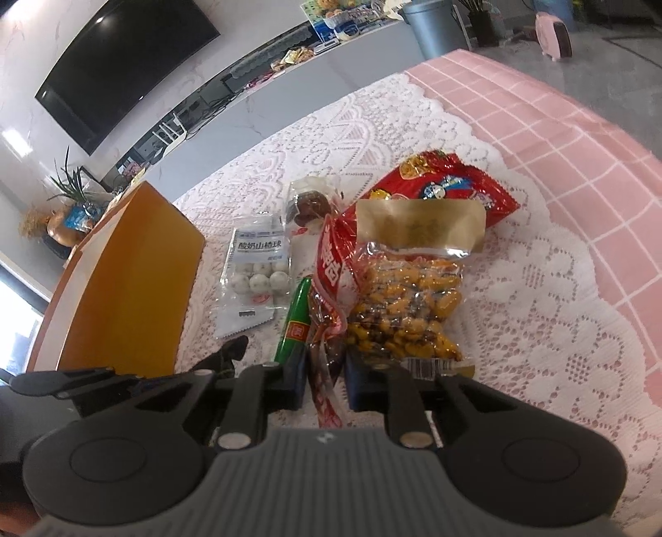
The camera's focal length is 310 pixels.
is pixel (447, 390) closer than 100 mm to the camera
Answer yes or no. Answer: Yes
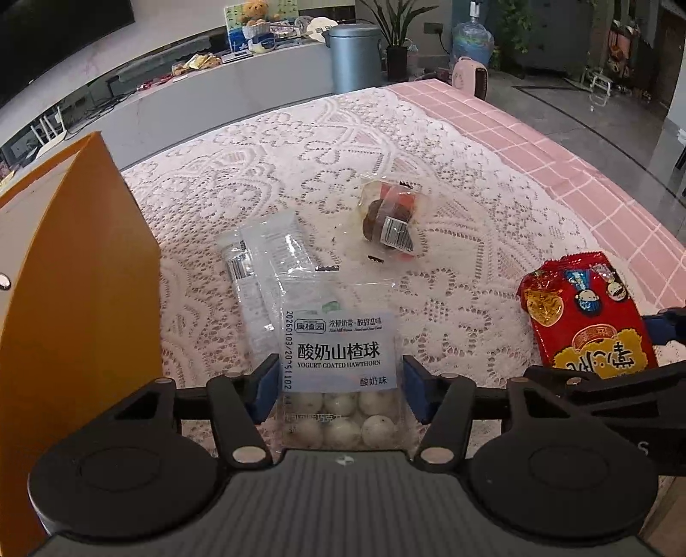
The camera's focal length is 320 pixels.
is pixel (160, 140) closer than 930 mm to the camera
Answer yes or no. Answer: No
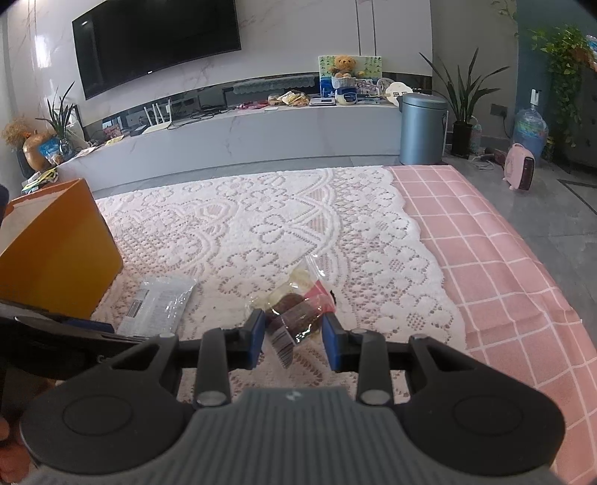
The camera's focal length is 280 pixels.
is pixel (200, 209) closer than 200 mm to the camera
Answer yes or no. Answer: No
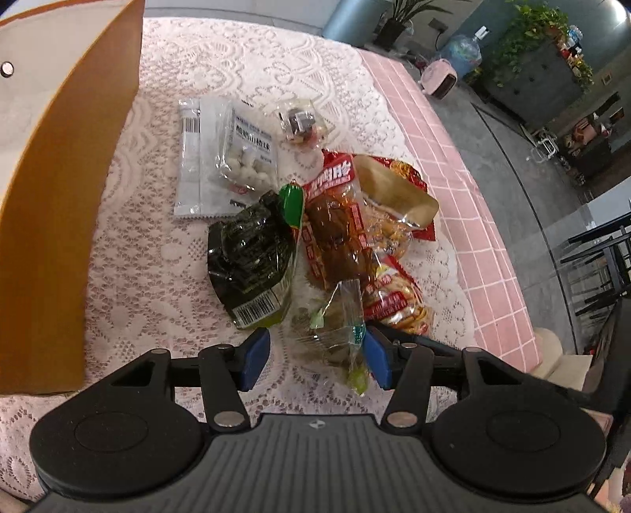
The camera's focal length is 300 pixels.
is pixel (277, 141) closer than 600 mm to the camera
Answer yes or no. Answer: Yes
